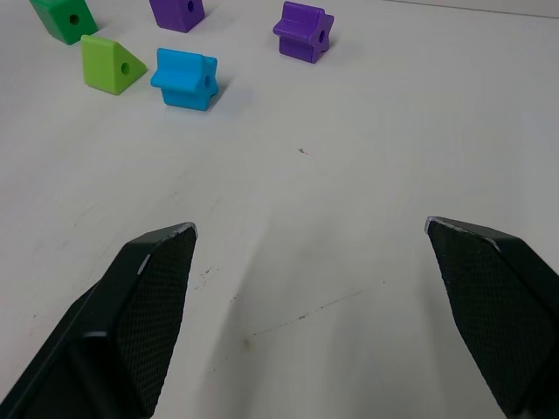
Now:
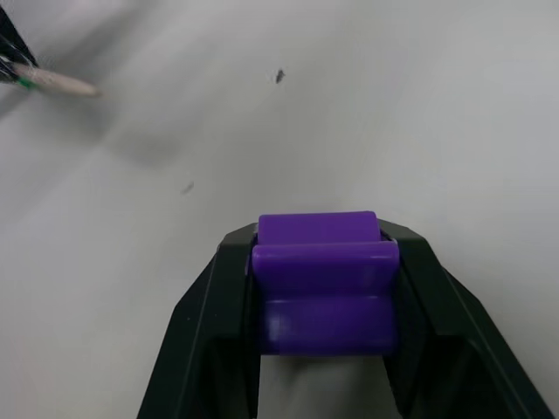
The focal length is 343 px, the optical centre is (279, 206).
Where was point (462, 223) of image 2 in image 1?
[0, 161]
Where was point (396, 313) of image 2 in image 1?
on the gripper
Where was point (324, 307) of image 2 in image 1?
out of view
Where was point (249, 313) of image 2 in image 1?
on the gripper
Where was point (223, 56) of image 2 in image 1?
out of view
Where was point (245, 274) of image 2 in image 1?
on the gripper
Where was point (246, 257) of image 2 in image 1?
on the gripper
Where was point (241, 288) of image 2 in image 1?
on the gripper
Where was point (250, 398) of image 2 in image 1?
on the gripper
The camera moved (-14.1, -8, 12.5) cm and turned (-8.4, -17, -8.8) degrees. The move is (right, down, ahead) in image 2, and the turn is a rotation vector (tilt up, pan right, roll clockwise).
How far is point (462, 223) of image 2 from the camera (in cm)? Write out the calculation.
Match in image 1: (0, 161)
Lens distortion: small
Without the rotation = (0, 161) rotated by (8.4, 17, 8.8) degrees = (145, 90)
Shift in x = 145 - 462 = -317 px
Pixels from centre = 145 - 279 = -134 px
Depth = (focal length * move right - pixels from centre * move ahead) / shift = (343 * (-14.1) - (-134) * 12.5) / (-317) = (-4836.3 - (-1675)) / (-317) = -3161.3 / (-317) = 10.0 cm
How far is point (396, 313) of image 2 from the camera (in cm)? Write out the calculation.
Match in image 1: it moves with the camera, so can't triangulate
Estimated depth ~ 6.9 cm
